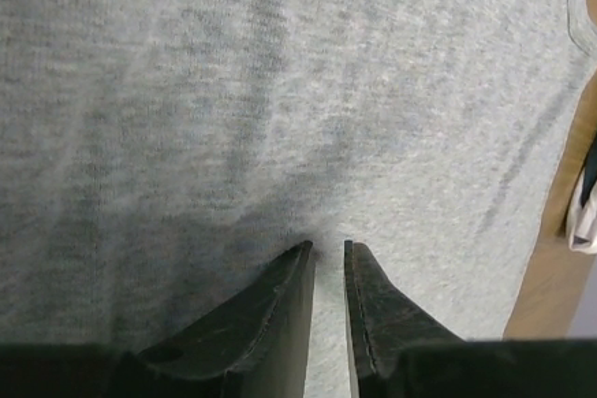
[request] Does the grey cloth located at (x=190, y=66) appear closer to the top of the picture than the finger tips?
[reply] Yes.
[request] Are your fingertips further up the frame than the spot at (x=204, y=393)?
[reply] Yes.
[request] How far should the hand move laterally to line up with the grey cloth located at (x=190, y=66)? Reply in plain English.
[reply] Relative to the jaws, the side-to-side position of the grey cloth located at (x=190, y=66) is 2.5 cm left.
